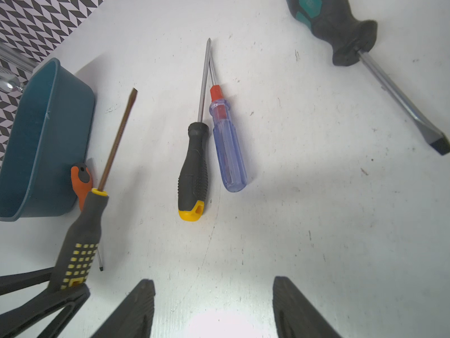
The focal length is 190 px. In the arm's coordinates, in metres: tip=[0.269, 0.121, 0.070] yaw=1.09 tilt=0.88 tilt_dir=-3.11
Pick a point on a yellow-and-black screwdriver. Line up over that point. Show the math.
Yellow-and-black screwdriver: pixel (194, 175)
Going straight down, the gripper lands at: (247, 267)
Gap right in the picture ≈ -0.036 m
Gap up in the picture ≈ 0.068 m
Picture right, in the arm's axes = (cos(yaw), sin(yaw)) = (cos(1.09), sin(1.09)) = (0.462, 0.887)
Picture up, in the arm's axes = (-sin(yaw), cos(yaw)) = (-0.887, 0.462)
Move = gap right × picture right + gap up × picture up = -0.036 × (0.462, 0.887) + 0.068 × (-0.887, 0.462) = (-0.077, -0.001) m
Goal = tip + move = (0.269, 0.121) + (-0.077, -0.001) = (0.192, 0.120) m
Length of the move = √((-0.077)² + (-0.001)²) = 0.077 m
Lined up already (within 0.02 m)? 0.077 ≥ 0.02, so no
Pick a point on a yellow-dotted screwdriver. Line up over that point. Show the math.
Yellow-dotted screwdriver: pixel (79, 247)
Going straight down, the gripper lands at: (247, 267)
Gap right in the picture ≈ -0.128 m
Gap up in the picture ≈ 0.011 m
Picture right, in the arm's axes = (cos(yaw), sin(yaw)) = (cos(1.09), sin(1.09)) = (0.462, 0.887)
Picture up, in the arm's axes = (-sin(yaw), cos(yaw)) = (-0.887, 0.462)
Move = gap right × picture right + gap up × picture up = -0.128 × (0.462, 0.887) + 0.011 × (-0.887, 0.462) = (-0.069, -0.108) m
Goal = tip + move = (0.269, 0.121) + (-0.069, -0.108) = (0.200, 0.013) m
Length of the move = √((-0.069)² + (-0.108)²) = 0.128 m
Lined up already (within 0.02 m)? 0.128 ≥ 0.02, so no
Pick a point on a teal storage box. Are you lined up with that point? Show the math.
Teal storage box: pixel (47, 141)
Going straight down, the gripper lands at: (247, 267)
Gap right in the picture ≈ -0.257 m
Gap up in the picture ≈ 0.136 m
Picture right, in the arm's axes = (cos(yaw), sin(yaw)) = (cos(1.09), sin(1.09)) = (0.462, 0.887)
Picture up, in the arm's axes = (-sin(yaw), cos(yaw)) = (-0.887, 0.462)
Move = gap right × picture right + gap up × picture up = -0.257 × (0.462, 0.887) + 0.136 × (-0.887, 0.462) = (-0.239, -0.165) m
Goal = tip + move = (0.269, 0.121) + (-0.239, -0.165) = (0.030, -0.044) m
Length of the move = √((-0.239)² + (-0.165)²) = 0.290 m
Lined up (within 0.02 m)? 0.290 ≥ 0.02, so no
